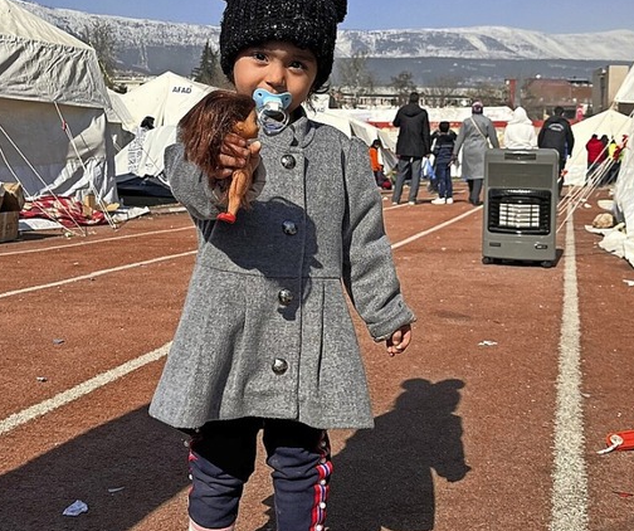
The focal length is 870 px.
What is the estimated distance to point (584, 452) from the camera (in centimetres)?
394

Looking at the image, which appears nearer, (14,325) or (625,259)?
(14,325)

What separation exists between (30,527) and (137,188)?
757 inches

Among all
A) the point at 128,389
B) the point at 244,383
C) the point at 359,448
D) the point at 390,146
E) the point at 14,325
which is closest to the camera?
the point at 244,383

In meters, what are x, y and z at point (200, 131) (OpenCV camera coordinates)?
(-0.29, -0.34, 2.19)

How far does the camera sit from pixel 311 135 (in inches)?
103

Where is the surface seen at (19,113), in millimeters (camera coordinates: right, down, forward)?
(-5090, -2592, 15047)

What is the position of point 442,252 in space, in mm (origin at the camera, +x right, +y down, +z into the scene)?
(1626, -171, 11284)

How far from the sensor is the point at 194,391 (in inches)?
94.2

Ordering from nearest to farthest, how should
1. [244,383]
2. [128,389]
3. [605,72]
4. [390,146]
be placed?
[244,383]
[128,389]
[390,146]
[605,72]

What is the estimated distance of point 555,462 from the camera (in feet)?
12.5

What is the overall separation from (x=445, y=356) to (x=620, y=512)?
8.20 feet

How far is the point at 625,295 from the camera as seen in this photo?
8.14m

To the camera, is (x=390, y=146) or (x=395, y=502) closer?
(x=395, y=502)

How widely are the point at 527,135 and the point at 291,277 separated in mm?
13733

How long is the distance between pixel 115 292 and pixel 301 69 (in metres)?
5.83

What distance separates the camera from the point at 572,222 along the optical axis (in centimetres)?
1649

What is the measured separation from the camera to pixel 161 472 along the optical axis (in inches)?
144

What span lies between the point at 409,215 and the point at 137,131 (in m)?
8.90

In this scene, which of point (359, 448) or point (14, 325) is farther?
point (14, 325)

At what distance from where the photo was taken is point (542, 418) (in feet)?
14.6

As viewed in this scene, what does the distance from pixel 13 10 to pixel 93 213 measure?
3966 mm

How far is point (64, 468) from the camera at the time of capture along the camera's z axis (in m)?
3.72
